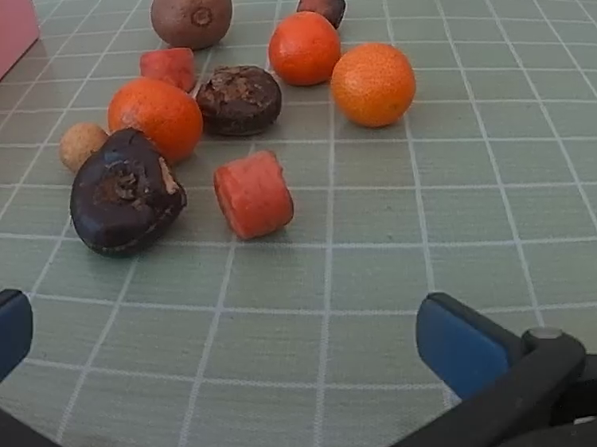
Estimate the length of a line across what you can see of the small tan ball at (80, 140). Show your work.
True size ≈ 2.4 cm
Edge pixels: (60, 161), (98, 124)
Apparent size = √((98 - 60)² + (161 - 124)²) = 53 px
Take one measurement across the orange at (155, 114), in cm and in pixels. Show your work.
True size ≈ 4.1 cm
Edge pixels: (115, 93), (200, 138)
Apparent size = √((200 - 115)² + (138 - 93)²) = 96 px
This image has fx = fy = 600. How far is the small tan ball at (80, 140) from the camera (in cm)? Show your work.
Depth = focal length × true size / apparent size = 600 × 2.4 / 53 = 27.2 cm
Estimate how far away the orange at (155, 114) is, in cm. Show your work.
Depth = focal length × true size / apparent size = 600 × 4.1 / 96 = 25.6 cm
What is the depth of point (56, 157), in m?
0.28
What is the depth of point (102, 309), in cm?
20.3
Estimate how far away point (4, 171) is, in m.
0.28
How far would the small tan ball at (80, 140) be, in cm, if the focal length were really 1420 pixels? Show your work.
Depth = focal length × true size / apparent size = 1420 × 2.4 / 53 = 64.3 cm
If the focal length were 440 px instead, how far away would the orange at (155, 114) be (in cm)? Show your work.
Depth = focal length × true size / apparent size = 440 × 4.1 / 96 = 18.8 cm
